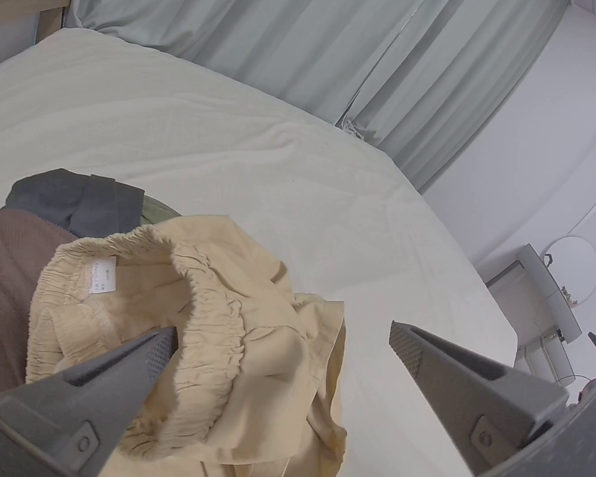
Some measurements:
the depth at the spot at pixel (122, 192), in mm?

~206 millimeters.

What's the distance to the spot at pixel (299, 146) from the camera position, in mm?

~680 millimeters.

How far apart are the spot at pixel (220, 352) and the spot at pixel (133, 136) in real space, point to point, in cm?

~38.7 centimeters.

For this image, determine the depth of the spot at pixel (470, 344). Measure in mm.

~523 millimeters.

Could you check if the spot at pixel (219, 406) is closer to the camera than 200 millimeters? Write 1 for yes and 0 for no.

1

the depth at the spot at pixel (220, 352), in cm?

~9.4 centimeters.

